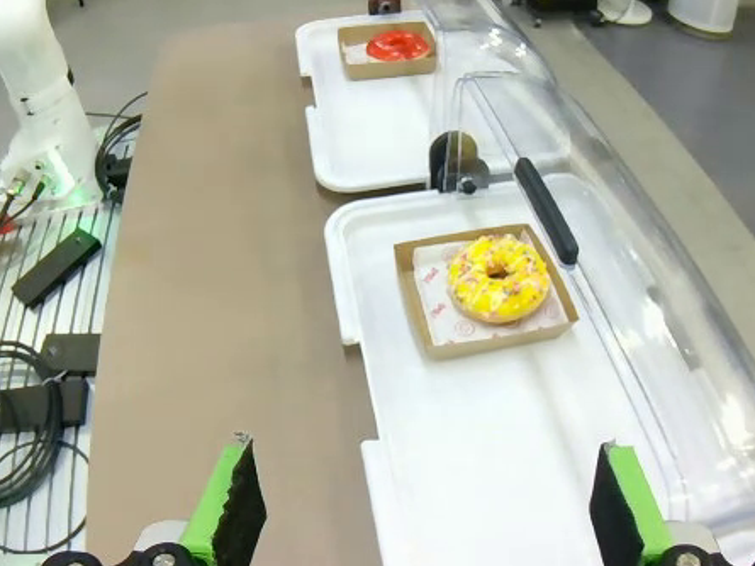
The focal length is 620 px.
Grasp planning: width of the yellow donut? Roughly is fine. Reply in plain English.
Answer: The true width of the yellow donut is 94 mm.
From where this photo was taken, how far away is the yellow donut? Roughly is fine. Reply in plain English.
Answer: Seen from the camera, the yellow donut lies at a depth of 571 mm.
